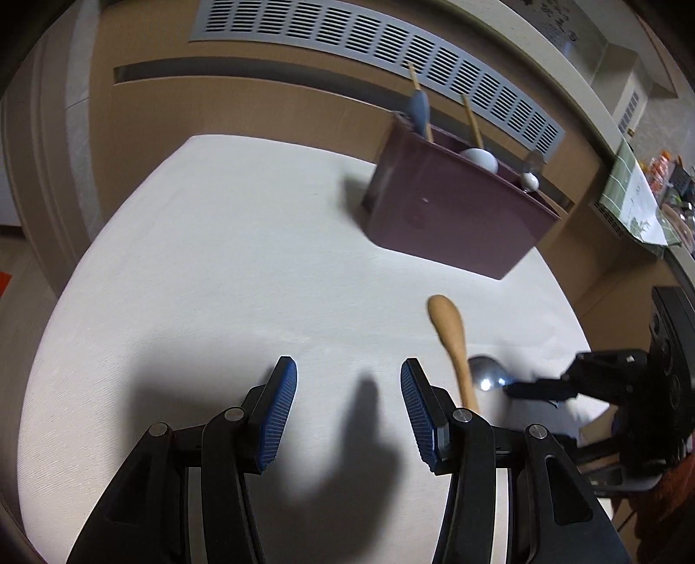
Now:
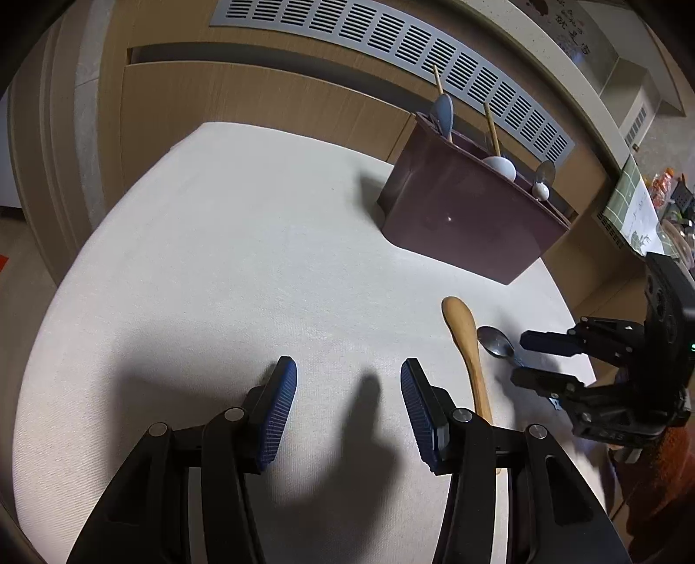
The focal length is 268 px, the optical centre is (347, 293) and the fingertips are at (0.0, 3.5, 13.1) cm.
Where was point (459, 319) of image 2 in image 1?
[445, 318]
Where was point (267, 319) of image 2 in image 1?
[246, 326]
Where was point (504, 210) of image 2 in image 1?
[488, 203]
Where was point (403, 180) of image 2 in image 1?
[383, 179]
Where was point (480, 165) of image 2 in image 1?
[456, 159]
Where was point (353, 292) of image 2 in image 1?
[332, 295]
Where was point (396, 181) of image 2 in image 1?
[378, 181]
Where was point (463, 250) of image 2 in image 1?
[450, 247]
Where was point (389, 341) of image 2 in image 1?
[367, 343]
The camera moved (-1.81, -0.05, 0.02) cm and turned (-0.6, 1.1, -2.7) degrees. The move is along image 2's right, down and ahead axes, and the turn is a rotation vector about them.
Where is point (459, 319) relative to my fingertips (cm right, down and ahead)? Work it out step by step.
Match in image 1: (445, 318)
Lens distortion: too large to triangulate
Depth ≈ 20.3 cm
Right of the camera ≈ 9.0 cm
Down from the camera ≈ 2.1 cm
From the fingertips = (right, down, depth) - fingertips = (9.0, 2.1, 20.3) - (0.0, 3.5, 13.1) = (9.0, -1.4, 7.2) cm
If I closed now, would that point be between the fingertips? no
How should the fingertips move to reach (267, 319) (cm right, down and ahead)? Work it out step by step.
Match in image 1: (246, 326)
Lens distortion: too large to triangulate
Depth ≈ 14.6 cm
Right of the camera ≈ -4.6 cm
Down from the camera ≈ 1.5 cm
From the fingertips = (right, down, depth) - fingertips = (-4.6, 1.5, 14.6) - (0.0, 3.5, 13.1) = (-4.6, -2.0, 1.5) cm
If I closed now, would that point be between the fingertips? no
